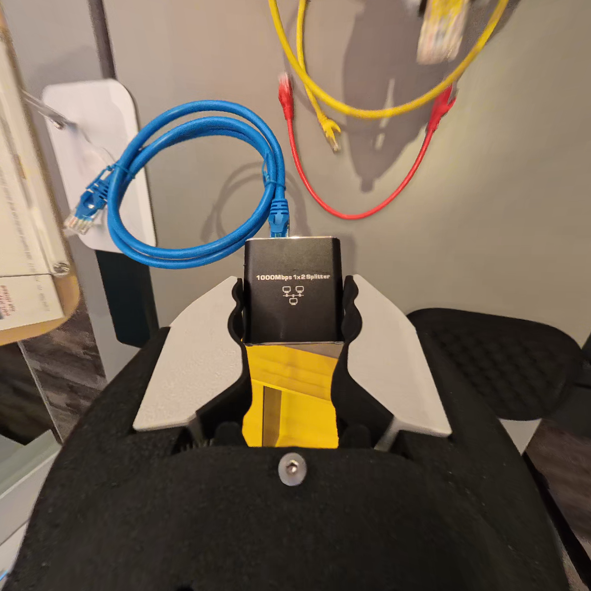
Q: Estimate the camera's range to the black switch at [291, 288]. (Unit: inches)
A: 5.0
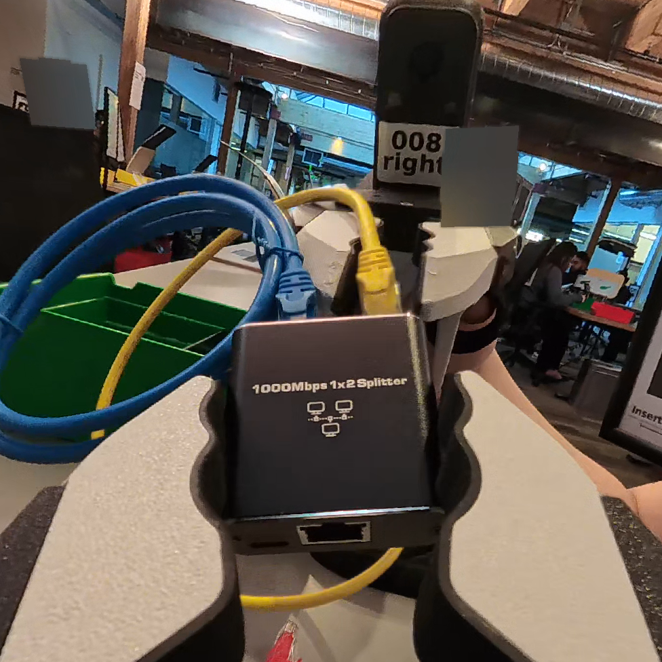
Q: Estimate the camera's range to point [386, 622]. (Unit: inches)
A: 11.9
